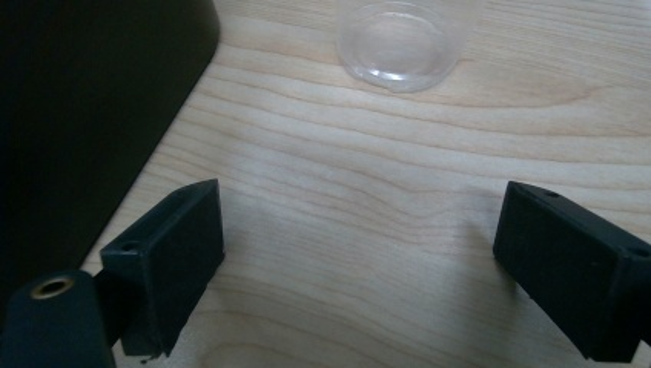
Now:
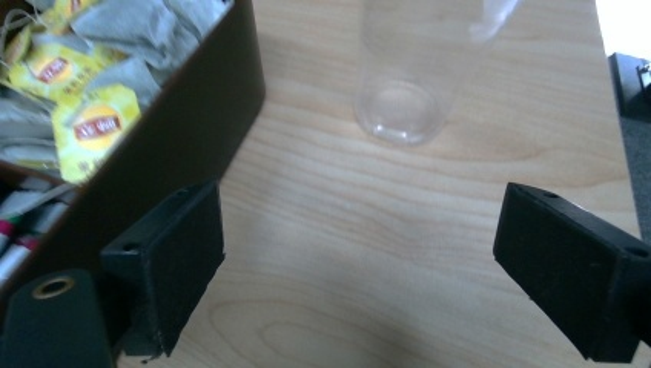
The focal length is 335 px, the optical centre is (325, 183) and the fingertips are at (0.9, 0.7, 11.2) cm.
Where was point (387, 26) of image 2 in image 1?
out of view
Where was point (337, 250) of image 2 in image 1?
[314, 236]
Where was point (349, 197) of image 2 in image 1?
[331, 162]
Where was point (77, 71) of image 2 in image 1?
out of view
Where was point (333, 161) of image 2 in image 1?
[310, 117]
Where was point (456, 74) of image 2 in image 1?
out of view
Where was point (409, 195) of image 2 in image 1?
[413, 156]
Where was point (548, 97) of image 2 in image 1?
[596, 22]
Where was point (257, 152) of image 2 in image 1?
[207, 110]
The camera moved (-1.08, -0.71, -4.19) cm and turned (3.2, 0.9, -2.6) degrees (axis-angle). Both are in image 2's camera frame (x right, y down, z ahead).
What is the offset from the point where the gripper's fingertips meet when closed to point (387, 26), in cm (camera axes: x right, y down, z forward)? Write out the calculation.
In image 1: out of view, so can't triangulate
Depth ≈ 11.8 cm
Right of the camera = (x - centre x) × depth / focal length = (387 - 325) × 11.8 / 335 = 2.2 cm
Down from the camera = (y - centre y) × depth / focal length = (26 - 183) × 11.8 / 335 = -5.5 cm
From the fingertips = (right, down, depth) - fingertips = (2.2, -5.5, 11.8) - (0.9, 0.7, 11.2) = (1.3, -6.2, 0.6) cm
Between the fingers? no
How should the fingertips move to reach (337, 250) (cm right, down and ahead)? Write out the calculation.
In image 1: (314, 236)
Lens distortion: small
Without the rotation = (314, 236) rotated by (-3.2, -0.9, 2.6) degrees = (306, 255)
Disparity in x = 306 - 337 = -31 px
Pixels from centre = 306 - 325 = -19 px
Depth = (focal length × move right - pixels from centre × move ahead) / disparity = (335 × (-1.08) - (-19) × (-4.19)) / (-31) = (-361.8 - 79.61) / (-31) = -441.41 / (-31) = 14.2 cm
Right of the camera = (x - centre x) × depth / focal length = (337 - 325) × 14.2 / 335 = 0.5 cm
Down from the camera = (y - centre y) × depth / focal length = (250 - 183) × 14.2 / 335 = 2.8 cm
From the fingertips = (right, down, depth) - fingertips = (0.5, 2.8, 14.2) - (0.9, 0.7, 11.2) = (-0.4, 2.1, 3.0) cm
Between the fingers? no
